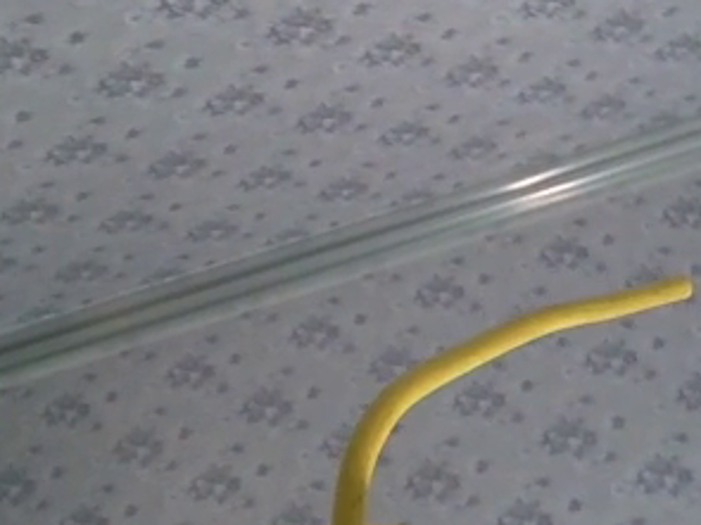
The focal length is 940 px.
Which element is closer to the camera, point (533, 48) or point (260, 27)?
point (260, 27)

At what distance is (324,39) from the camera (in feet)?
2.286

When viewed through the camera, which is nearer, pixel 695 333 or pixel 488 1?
pixel 488 1

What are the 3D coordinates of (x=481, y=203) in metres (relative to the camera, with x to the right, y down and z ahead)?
(0.132, -0.061, 0.949)

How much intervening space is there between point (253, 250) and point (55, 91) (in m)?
0.314

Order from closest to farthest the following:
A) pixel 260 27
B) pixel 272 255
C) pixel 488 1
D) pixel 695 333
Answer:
pixel 260 27 < pixel 488 1 < pixel 695 333 < pixel 272 255

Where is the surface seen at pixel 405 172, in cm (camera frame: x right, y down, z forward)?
(5.2, -8.6, 88.7)

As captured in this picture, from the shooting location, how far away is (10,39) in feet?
1.994

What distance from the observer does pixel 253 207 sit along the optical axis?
2.843ft

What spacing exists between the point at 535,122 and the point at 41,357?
54.1 centimetres

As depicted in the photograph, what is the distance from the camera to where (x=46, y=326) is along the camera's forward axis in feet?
3.068

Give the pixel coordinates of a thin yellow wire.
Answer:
(559, 321)

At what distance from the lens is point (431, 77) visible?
0.772m

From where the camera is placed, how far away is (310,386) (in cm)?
90.8

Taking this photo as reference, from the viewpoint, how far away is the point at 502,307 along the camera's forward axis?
91.9cm

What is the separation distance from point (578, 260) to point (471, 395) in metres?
0.176

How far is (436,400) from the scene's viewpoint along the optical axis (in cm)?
88.7

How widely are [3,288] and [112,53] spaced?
1.046 ft
